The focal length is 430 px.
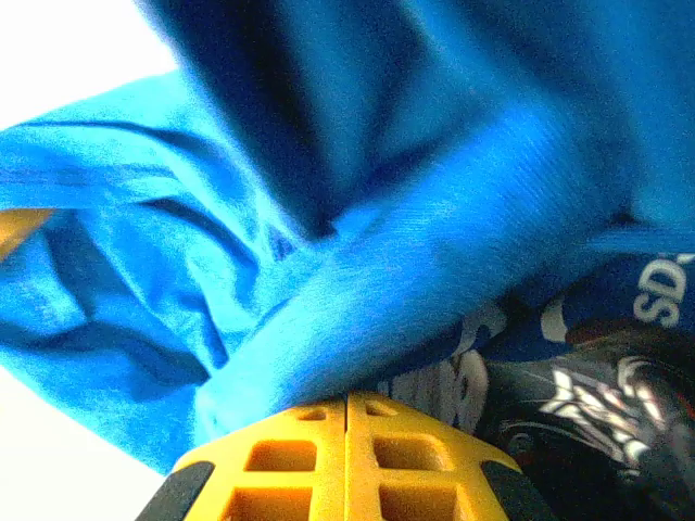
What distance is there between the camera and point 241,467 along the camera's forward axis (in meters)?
0.063

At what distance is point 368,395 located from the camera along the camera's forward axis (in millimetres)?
87

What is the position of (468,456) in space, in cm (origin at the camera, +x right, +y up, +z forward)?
(1.9, -3.0, 6.5)

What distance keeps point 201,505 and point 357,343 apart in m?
0.037

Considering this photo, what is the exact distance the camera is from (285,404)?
8.4cm

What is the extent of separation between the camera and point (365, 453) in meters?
0.066

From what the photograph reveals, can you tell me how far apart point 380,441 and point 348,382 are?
0.052 ft

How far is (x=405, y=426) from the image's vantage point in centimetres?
7.5

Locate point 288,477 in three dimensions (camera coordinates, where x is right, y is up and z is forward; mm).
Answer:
(-8, -31, 60)

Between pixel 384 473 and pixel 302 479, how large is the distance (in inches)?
0.46

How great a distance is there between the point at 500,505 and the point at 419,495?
11 millimetres

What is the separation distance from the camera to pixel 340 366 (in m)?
0.082

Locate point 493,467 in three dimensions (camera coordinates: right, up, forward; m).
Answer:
(0.022, -0.031, 0.062)

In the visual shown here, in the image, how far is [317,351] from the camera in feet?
0.269

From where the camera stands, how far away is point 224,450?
0.066m

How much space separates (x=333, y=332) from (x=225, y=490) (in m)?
0.033

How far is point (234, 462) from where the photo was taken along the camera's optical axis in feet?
0.208
